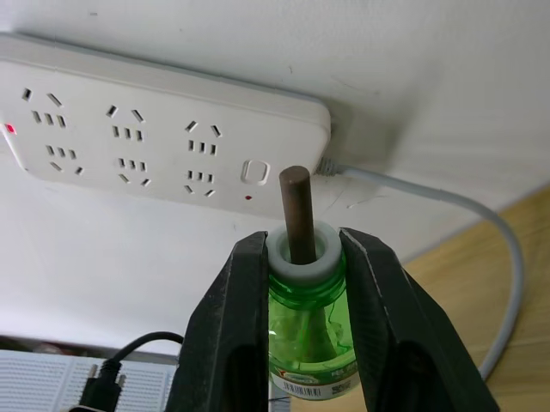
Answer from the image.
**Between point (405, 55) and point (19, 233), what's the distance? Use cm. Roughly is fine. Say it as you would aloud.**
Forty-two centimetres

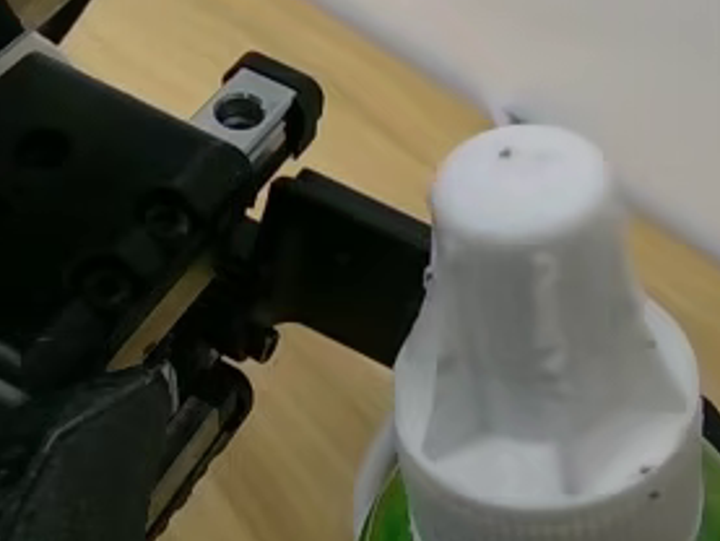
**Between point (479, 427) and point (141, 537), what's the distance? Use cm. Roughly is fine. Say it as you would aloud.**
Three centimetres

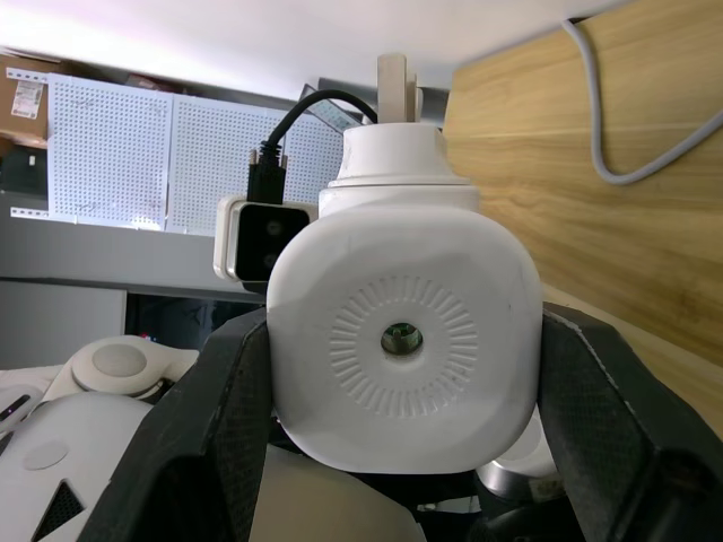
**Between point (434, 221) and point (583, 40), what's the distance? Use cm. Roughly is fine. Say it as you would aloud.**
Thirty-nine centimetres

